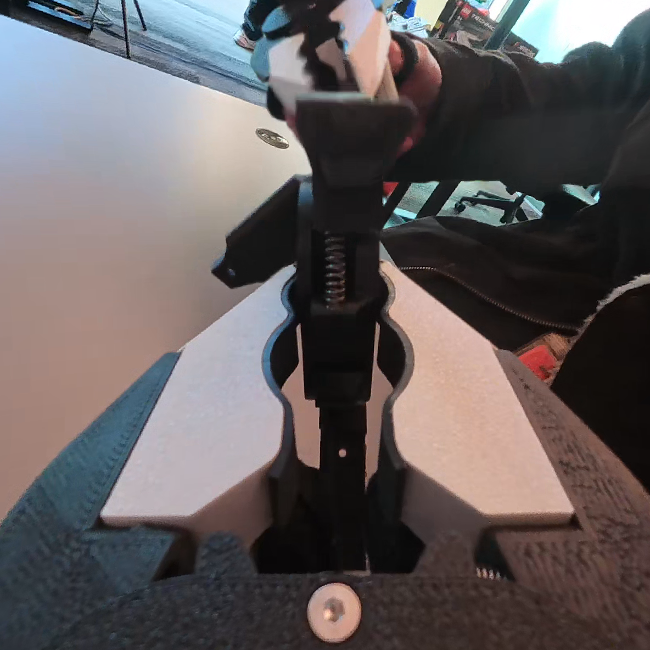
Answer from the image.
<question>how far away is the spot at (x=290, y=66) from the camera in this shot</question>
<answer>Roughly 22.4 centimetres</answer>
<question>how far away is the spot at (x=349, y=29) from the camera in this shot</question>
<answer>Roughly 21.0 centimetres</answer>
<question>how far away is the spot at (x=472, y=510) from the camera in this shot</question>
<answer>Roughly 6.5 centimetres</answer>
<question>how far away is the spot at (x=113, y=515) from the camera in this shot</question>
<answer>Roughly 6.6 centimetres</answer>
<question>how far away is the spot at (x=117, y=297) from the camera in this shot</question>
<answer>Roughly 20.5 centimetres</answer>
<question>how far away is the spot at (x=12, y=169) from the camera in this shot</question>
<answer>Roughly 23.2 centimetres</answer>
